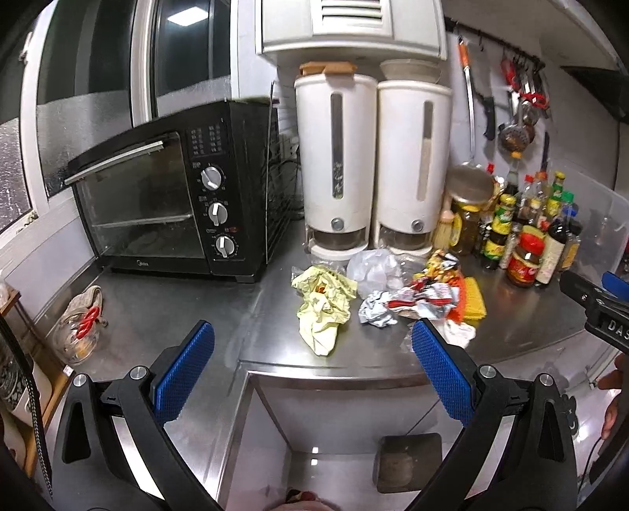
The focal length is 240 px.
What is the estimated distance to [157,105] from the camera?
2.171 ft

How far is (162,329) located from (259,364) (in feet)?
0.68

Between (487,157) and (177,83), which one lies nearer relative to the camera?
(487,157)

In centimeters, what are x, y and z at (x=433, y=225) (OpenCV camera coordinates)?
(27.3, -6.4, 50.8)

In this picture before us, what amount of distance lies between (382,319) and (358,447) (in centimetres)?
64.4

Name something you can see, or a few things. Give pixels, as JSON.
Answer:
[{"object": "clear bin", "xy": [606, 232]}]

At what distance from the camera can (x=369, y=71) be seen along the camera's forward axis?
0.53 meters

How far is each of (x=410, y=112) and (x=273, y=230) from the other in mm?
398

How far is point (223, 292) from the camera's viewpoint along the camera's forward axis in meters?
0.46

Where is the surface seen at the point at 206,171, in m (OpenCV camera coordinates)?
(-0.181, -0.137, 0.360)

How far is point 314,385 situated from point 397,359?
126 millimetres

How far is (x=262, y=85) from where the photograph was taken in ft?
1.99

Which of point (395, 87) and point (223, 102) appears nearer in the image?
point (223, 102)

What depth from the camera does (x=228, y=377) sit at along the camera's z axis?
0.972 ft

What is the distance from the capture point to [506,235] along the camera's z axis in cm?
44.0

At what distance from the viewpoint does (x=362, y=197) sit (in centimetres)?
48.7

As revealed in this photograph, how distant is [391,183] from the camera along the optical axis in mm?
480
